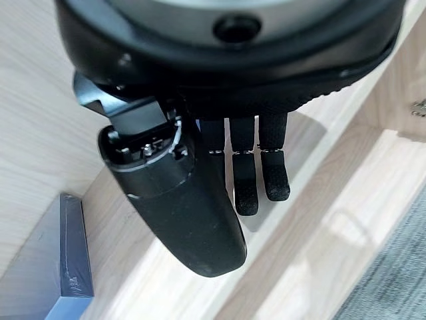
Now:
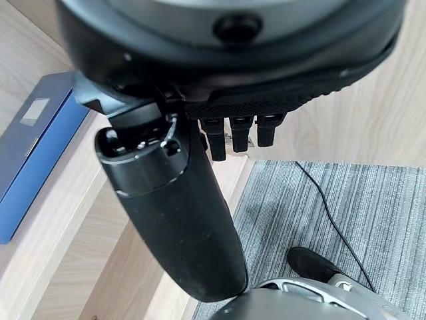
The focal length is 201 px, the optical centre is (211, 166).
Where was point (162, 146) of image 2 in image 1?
moved
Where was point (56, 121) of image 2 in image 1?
hidden
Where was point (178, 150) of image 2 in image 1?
moved
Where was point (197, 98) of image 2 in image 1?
on the gripper
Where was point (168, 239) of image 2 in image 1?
on the gripper
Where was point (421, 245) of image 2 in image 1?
out of view
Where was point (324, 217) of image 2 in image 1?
out of view
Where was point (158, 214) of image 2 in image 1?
on the gripper
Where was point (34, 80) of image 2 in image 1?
hidden
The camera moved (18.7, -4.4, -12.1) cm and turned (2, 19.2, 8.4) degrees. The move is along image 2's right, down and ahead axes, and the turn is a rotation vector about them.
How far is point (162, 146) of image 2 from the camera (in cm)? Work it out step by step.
Match in image 1: it moved, so can't triangulate
Estimated depth ≈ 6.0 cm
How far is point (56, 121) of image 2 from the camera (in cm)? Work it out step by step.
Match in image 1: hidden, so can't triangulate
Estimated depth ≈ 31.8 cm
